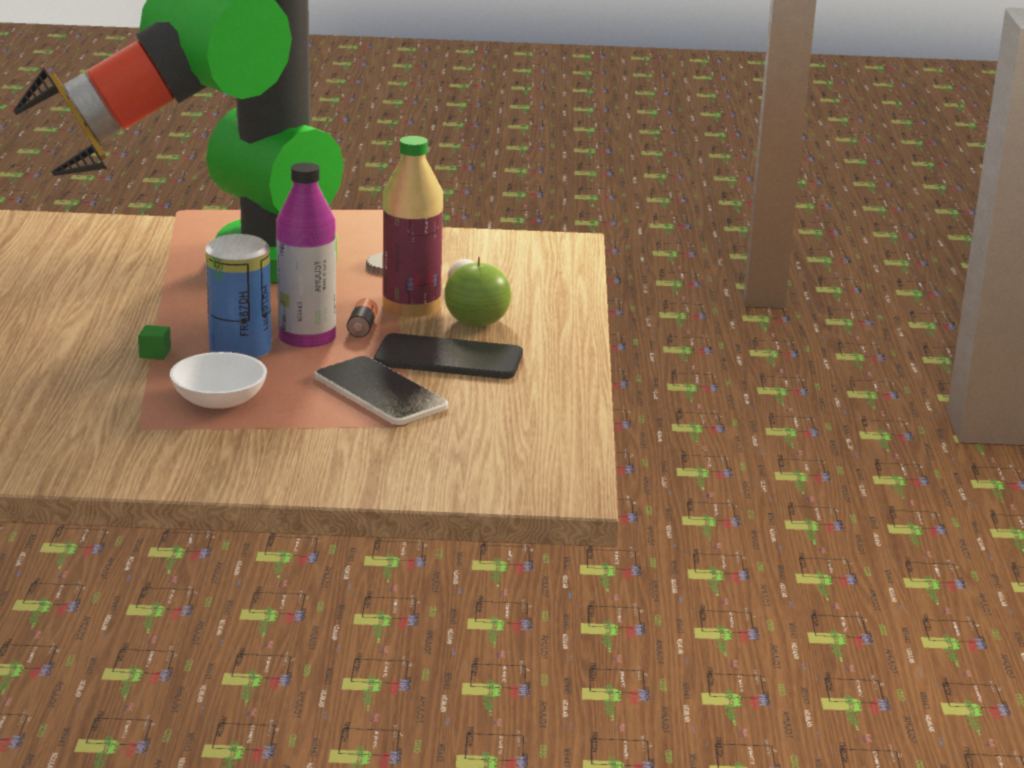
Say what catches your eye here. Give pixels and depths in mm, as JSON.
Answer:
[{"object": "bowl", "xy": [218, 379], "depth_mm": 1997}, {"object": "battery", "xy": [362, 317], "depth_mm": 2108}]

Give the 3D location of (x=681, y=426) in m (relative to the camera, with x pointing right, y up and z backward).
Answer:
(0.352, -0.088, -4.052)

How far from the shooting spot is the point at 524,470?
185.7 cm

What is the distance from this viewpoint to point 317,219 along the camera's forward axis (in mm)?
2038

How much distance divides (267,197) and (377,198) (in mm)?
3033

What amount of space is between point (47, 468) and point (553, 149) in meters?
3.912

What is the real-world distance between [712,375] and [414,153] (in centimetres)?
225.1

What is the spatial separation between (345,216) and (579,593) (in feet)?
3.936

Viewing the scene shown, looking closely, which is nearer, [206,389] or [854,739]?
[206,389]

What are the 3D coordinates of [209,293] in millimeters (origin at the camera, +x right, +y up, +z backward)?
(-314, 94, -2030)

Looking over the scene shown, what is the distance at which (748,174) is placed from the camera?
18.005 ft

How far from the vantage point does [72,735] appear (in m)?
3.023

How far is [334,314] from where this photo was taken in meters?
2.100

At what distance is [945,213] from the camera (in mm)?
5256

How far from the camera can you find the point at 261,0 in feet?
6.521

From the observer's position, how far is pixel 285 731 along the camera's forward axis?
305.0 centimetres

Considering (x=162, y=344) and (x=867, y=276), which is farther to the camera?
(x=867, y=276)

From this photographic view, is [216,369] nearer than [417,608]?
Yes
